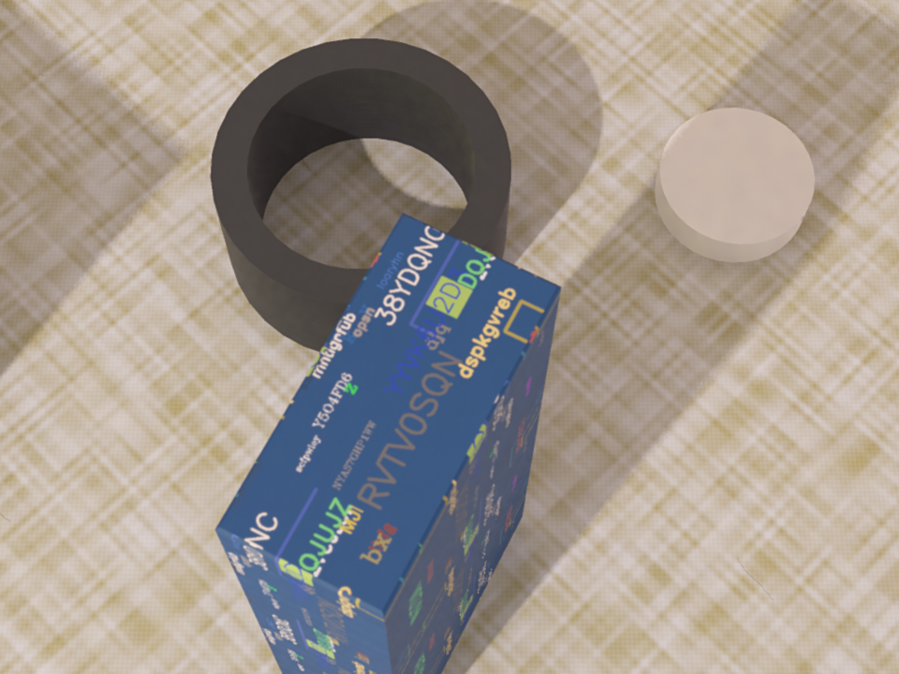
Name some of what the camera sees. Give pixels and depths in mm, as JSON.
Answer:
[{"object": "box", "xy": [397, 462], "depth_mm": 347}]

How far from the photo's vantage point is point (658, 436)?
0.547m

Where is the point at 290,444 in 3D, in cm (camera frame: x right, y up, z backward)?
(-3.5, -2.3, -34.8)

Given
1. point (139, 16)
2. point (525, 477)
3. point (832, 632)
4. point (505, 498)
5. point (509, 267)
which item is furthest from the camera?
point (139, 16)

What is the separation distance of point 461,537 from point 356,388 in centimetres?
6.5

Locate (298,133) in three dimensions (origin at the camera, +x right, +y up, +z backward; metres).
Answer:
(-0.054, 0.073, -0.570)

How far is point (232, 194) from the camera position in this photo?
1.731 ft

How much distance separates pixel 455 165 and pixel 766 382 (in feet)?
0.440

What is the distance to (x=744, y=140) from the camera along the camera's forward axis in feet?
1.884

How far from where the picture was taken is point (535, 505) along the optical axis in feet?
1.761

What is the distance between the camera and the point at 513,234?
576 millimetres

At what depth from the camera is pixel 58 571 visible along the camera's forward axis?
0.527 metres

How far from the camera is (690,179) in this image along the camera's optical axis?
56.8cm

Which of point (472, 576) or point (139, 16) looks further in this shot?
point (139, 16)

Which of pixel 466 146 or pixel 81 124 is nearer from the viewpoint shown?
pixel 466 146

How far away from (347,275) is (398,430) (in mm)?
173

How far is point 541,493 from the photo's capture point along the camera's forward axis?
1.767 ft

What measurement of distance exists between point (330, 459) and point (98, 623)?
0.676ft
